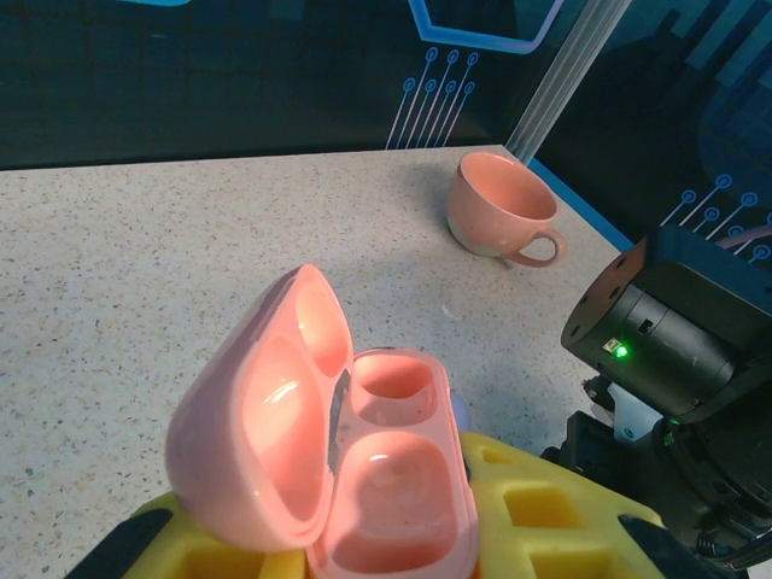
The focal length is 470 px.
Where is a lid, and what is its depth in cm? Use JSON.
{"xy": [250, 443], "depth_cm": 5.6}
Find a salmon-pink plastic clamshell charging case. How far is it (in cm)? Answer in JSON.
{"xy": [320, 449], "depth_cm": 7.0}
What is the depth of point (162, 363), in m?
0.317
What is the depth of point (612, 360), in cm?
19.5
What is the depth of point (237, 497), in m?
0.053
